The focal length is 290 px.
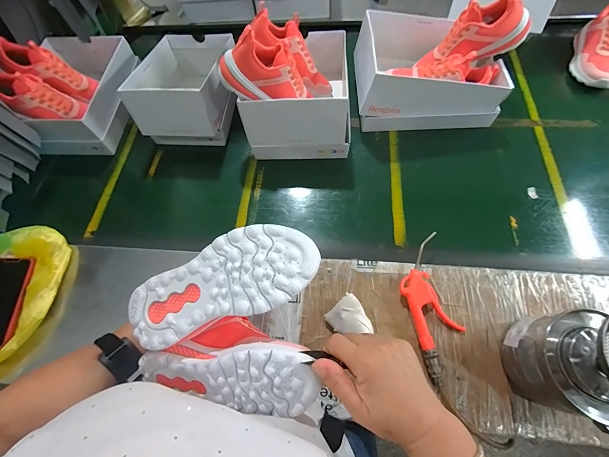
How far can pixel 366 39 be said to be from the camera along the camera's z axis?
0.674 m

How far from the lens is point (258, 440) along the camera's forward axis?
8.56 inches

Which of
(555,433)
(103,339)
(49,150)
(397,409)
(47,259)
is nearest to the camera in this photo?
(397,409)

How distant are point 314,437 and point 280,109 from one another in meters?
0.552

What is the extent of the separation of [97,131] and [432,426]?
2.825 ft

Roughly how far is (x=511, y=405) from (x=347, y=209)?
17.62 inches

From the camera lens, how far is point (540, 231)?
1.977ft

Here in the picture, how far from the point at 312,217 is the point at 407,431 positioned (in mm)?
453

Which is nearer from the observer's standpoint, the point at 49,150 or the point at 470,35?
the point at 470,35

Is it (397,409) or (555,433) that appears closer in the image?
(397,409)

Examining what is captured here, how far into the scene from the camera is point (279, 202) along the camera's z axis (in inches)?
26.01

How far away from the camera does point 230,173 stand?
713mm

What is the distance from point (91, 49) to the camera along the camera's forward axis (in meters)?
0.785

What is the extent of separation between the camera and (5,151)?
1.922ft

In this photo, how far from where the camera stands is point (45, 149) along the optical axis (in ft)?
2.365

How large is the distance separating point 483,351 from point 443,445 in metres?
0.324

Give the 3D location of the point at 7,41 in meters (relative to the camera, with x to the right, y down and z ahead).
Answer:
(-0.667, -0.421, 0.642)

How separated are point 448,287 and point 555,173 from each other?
0.419 meters

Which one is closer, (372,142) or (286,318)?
(286,318)

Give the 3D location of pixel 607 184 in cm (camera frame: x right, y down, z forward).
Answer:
(68.6, -9.9, 64.7)

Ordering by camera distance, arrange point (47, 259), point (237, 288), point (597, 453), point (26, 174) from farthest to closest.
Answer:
point (597, 453) > point (26, 174) > point (47, 259) > point (237, 288)

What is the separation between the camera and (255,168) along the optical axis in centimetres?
70.3

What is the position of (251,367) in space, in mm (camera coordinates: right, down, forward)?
(-51, 136, 279)
